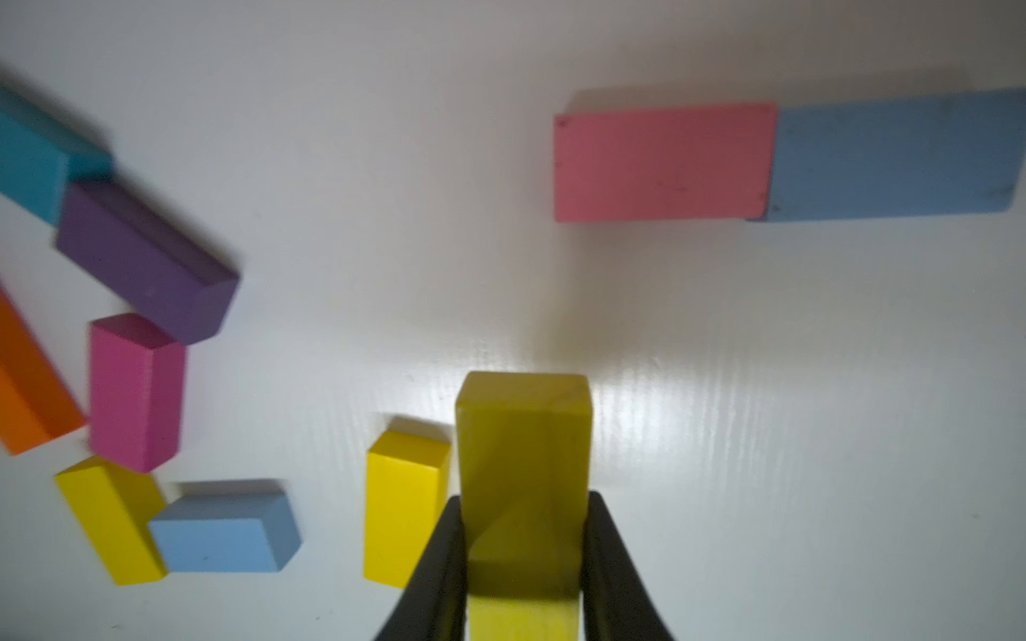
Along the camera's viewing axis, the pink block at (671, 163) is 0.106 meters out.
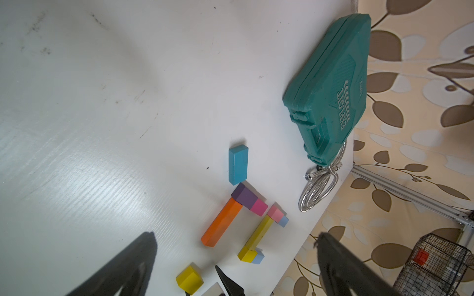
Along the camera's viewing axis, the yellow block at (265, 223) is 0.408 meters out.
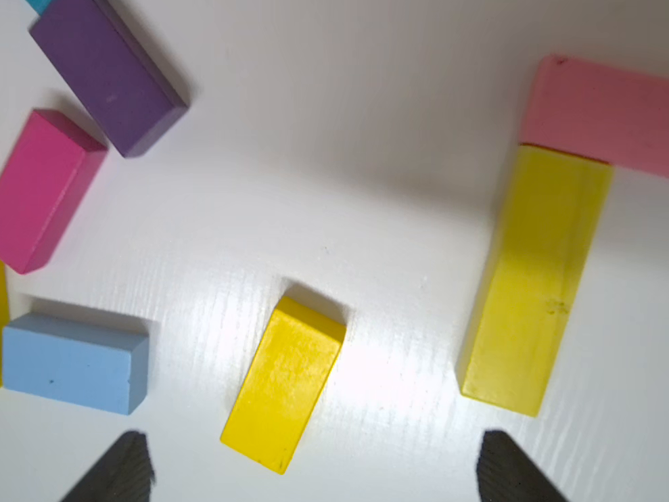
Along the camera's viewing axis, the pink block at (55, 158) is 0.185 meters out.
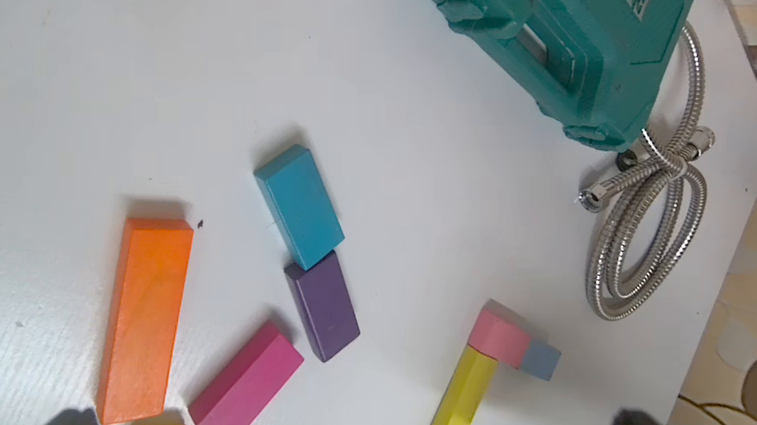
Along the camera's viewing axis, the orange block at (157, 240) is 0.237 meters out.
